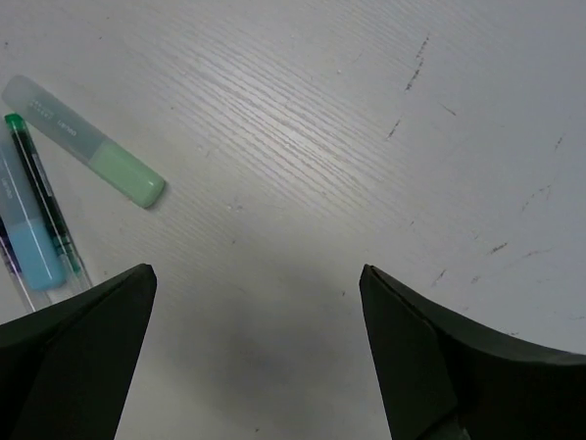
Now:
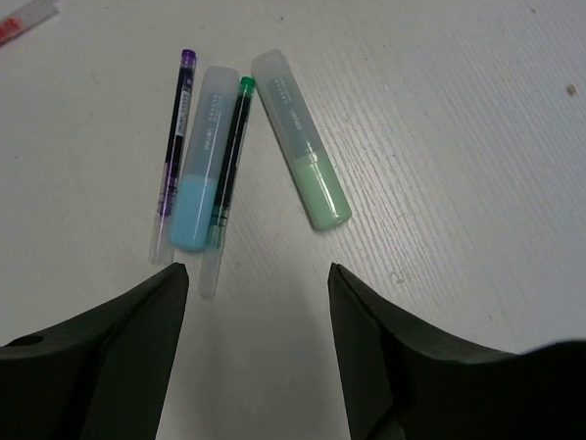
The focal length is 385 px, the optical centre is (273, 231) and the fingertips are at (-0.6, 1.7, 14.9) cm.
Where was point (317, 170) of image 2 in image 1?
[115, 157]
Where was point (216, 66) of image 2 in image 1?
out of view
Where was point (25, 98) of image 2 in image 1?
out of view
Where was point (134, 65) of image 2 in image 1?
out of view
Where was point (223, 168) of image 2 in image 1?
[39, 203]
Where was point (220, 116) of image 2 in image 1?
[6, 161]
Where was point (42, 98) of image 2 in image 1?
out of view
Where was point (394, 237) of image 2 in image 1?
[214, 175]
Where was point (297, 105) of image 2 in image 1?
[62, 114]
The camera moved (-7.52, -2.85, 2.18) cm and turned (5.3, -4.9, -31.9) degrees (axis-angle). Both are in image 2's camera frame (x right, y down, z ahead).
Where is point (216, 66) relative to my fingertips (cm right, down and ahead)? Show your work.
Match in image 1: out of view, so can't triangulate
Depth ~ 25.6 cm
Right of the camera ~ -3.9 cm
Down from the camera ~ -11.1 cm
From the fingertips = (right, down, depth) - fingertips = (-3.9, -11.1, 25.6) - (-0.6, 1.7, 14.9) = (-3.3, -12.8, 10.7) cm
Is that point where the fingertips would close? no
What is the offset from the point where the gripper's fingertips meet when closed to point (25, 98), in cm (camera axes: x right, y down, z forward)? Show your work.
Match in image 1: out of view, so can't triangulate
Depth ~ 26.9 cm
Right of the camera ~ -17.6 cm
Down from the camera ~ -9.4 cm
From the fingertips = (right, down, depth) - fingertips = (-17.6, -9.4, 26.9) - (-0.6, 1.7, 14.9) = (-17.0, -11.1, 12.0) cm
Is that point where the fingertips would close? no
